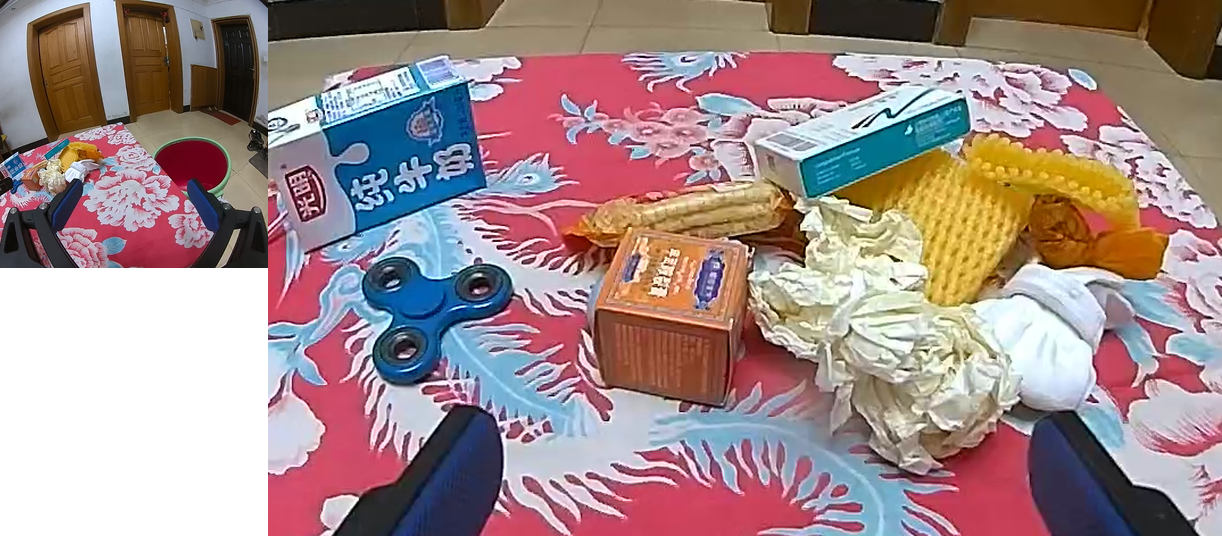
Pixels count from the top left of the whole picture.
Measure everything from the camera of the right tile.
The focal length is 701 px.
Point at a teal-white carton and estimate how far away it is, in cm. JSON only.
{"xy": [861, 141], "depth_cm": 29.4}
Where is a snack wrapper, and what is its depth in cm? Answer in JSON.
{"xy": [693, 211], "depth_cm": 29.7}
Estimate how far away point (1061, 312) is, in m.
0.259
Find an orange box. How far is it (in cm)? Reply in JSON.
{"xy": [673, 313], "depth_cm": 23.2}
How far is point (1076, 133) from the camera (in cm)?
44.4
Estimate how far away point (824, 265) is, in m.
0.272
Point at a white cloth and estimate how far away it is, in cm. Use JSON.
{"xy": [1058, 329], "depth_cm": 25.9}
